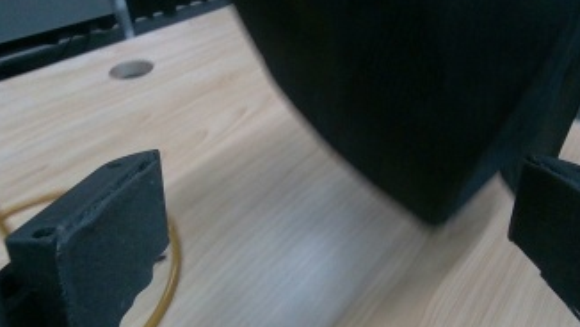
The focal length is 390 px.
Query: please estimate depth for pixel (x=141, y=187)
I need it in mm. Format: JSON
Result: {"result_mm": 85}
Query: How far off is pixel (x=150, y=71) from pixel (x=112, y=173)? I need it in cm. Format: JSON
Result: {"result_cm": 39.7}
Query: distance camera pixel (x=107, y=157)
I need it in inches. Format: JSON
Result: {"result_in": 12.9}
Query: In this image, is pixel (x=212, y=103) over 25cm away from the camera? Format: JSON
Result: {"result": true}
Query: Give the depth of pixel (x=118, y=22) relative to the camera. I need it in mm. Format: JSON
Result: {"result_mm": 1644}
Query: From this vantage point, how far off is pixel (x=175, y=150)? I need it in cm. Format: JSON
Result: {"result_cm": 33.2}
